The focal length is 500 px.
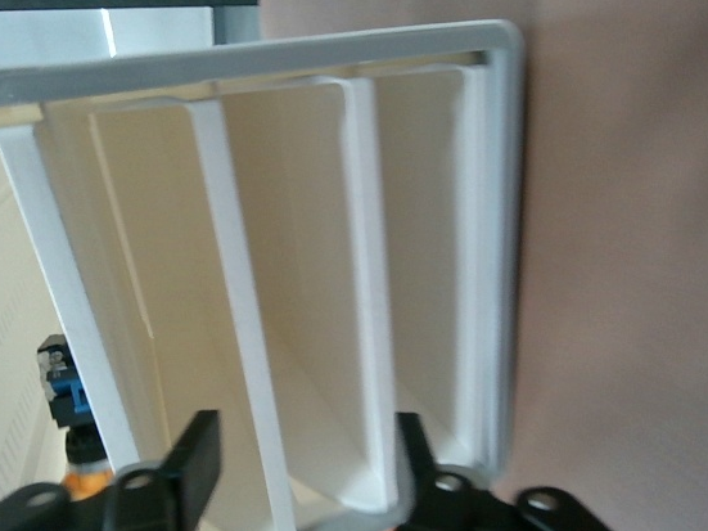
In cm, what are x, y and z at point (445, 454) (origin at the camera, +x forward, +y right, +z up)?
(34.3, 6.2, -13.0)

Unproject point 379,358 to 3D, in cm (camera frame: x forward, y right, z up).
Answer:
(26.8, 1.4, -5.0)

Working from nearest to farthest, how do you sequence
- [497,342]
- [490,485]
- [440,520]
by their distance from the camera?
[440,520]
[497,342]
[490,485]

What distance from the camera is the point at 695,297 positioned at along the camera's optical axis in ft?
0.66

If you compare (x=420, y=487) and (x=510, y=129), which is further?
(x=510, y=129)

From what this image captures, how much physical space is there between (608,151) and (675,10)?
0.186 feet

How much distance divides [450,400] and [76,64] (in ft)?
0.95

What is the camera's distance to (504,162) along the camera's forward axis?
0.856 ft

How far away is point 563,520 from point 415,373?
0.926ft

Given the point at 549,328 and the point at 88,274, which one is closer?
the point at 88,274

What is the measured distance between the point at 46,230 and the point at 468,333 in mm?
229

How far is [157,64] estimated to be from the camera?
0.18m

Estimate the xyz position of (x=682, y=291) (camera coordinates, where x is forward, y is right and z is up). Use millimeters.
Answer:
(205, 133, -10)

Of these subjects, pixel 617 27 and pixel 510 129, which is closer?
pixel 617 27

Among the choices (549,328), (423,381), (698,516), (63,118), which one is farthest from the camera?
(423,381)

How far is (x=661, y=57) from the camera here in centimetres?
19.4

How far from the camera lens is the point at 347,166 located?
0.779 feet

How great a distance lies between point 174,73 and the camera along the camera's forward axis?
0.597 ft

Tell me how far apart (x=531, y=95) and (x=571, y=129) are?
3.1cm

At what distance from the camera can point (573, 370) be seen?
268mm

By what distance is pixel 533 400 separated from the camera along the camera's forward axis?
0.30 metres

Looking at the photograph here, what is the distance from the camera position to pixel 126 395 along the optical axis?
0.21 m

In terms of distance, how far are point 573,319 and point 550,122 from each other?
10.1 cm
